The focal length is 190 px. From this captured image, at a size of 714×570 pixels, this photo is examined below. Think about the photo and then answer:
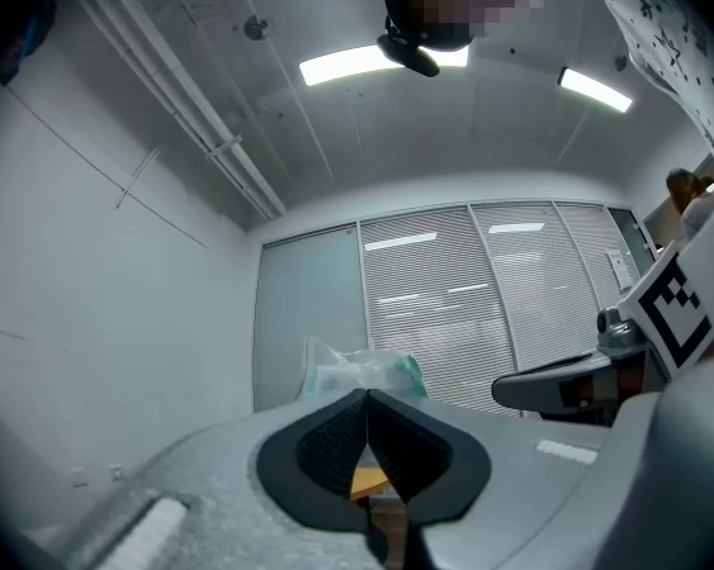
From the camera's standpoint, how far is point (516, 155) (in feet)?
6.194

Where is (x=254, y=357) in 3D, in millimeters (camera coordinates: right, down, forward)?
(-966, 668, 1600)

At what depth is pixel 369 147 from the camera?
235.3 cm

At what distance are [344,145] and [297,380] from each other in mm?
2792

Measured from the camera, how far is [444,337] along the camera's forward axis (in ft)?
4.395

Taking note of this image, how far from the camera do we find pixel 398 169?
2.103 meters

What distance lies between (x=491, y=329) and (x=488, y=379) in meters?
0.384

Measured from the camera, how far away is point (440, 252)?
1612 mm

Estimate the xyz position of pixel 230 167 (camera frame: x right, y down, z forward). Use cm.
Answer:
(-119.5, -111.5, 148.7)

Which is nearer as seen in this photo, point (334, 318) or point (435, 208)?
point (334, 318)

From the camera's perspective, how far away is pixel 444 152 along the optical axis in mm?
2091

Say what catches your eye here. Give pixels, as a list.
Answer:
- pack (359,369)

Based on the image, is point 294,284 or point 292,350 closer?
point 292,350

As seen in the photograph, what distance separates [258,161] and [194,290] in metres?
1.859

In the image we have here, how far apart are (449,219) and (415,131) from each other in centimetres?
149.1

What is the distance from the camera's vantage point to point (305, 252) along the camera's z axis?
1.924m

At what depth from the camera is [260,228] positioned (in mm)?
2203

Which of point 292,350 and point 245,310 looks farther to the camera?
point 245,310
